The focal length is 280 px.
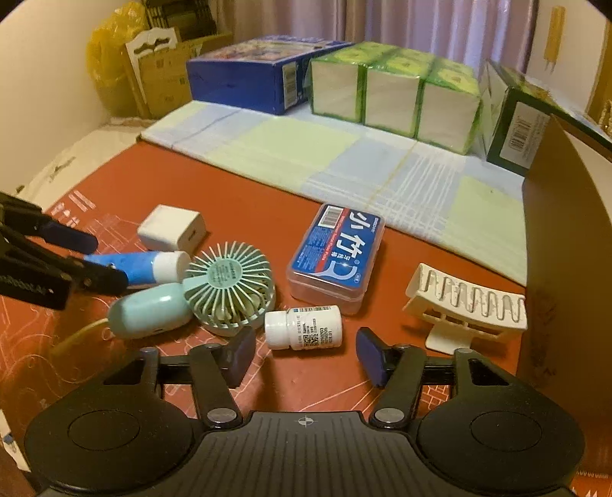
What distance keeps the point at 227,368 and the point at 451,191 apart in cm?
30.0

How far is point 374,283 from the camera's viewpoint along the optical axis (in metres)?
0.22

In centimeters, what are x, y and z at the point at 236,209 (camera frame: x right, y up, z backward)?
(-6.9, 5.6, -27.8)

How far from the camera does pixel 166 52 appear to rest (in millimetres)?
847

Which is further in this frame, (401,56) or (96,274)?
(401,56)

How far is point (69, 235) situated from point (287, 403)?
212 millimetres

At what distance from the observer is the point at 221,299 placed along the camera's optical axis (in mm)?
174

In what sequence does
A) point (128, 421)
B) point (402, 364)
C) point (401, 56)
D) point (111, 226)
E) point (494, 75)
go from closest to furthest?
point (128, 421) → point (402, 364) → point (111, 226) → point (494, 75) → point (401, 56)

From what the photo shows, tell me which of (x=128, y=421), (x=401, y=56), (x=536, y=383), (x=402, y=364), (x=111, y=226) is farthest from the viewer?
(x=401, y=56)

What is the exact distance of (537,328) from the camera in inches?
6.24

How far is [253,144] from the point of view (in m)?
0.35

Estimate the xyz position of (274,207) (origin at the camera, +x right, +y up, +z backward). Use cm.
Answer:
(-3.0, 5.6, -27.7)

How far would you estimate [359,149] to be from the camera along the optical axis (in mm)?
339

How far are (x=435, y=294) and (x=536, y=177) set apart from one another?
245 millimetres

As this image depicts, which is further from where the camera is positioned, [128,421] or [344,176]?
[344,176]

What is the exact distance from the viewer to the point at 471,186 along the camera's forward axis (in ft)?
0.97

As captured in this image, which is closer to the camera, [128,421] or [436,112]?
[128,421]

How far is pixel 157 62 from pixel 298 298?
4.247 ft

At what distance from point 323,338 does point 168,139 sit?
38.4cm

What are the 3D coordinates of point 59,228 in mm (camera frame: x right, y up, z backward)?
(-196, 29, -164)

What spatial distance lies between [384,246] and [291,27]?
1.59 meters

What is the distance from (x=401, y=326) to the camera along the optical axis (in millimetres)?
195

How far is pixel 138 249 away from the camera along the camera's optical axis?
24.6cm
